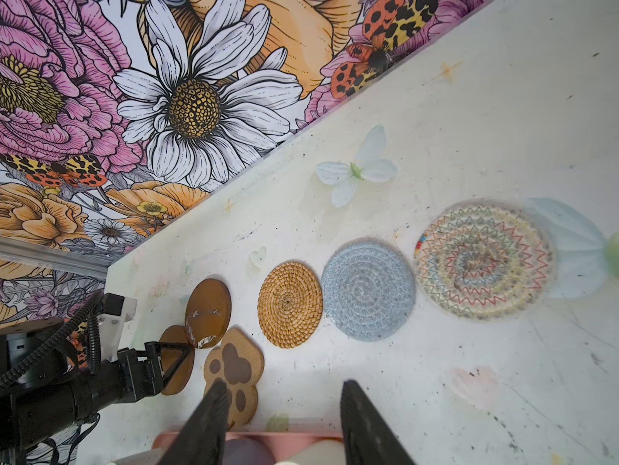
**How far does the camera sit from the point at column 579, row 91? I need it in mm.**
266 millimetres.

**From the camera, how far is the point at column 335, row 370? I need it in mm.**
294 millimetres.

**What distance is the point at column 324, row 37 from the camera at? I need it in mm.**
356 millimetres.

**When you look at this photo, can you tell me which of the two, the point at column 228, row 206 or the point at column 91, row 254, is positioned farther away from the camera that took it?**
The point at column 91, row 254.

**The point at column 117, row 209 closer than 1000 millimetres to the lens?**
Yes.

**I want to know how far the point at column 91, row 322 is from the camera. I need it in mm.**
307 millimetres.

**I'm wondering how far the point at column 91, row 322 is from the point at column 324, row 37. I need it in mm.**
462 millimetres.

**What's the length of the vector from the point at column 228, row 206 to the point at column 579, row 91? I need it in mm.**
461 millimetres.

